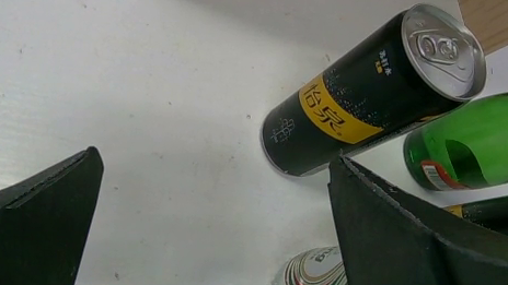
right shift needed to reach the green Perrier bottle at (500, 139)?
Yes.
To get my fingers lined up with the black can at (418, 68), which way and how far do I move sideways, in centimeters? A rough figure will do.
9 cm to the right.
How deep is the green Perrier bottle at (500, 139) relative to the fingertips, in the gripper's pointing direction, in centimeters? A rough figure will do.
10 cm.
